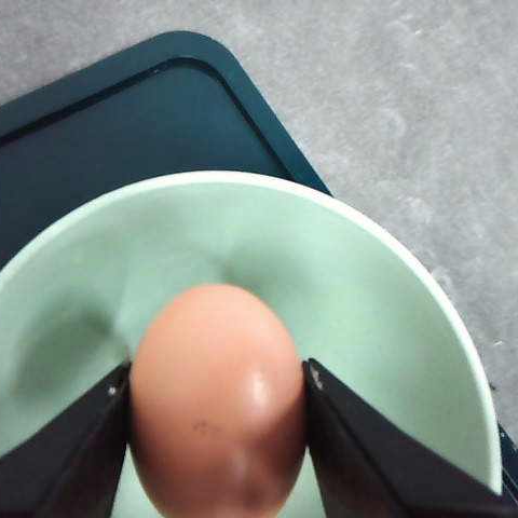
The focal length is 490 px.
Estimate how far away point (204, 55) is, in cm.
20.5
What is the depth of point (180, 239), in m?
0.15
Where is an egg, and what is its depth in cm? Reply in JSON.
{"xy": [219, 434], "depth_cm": 9.4}
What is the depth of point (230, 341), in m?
0.10
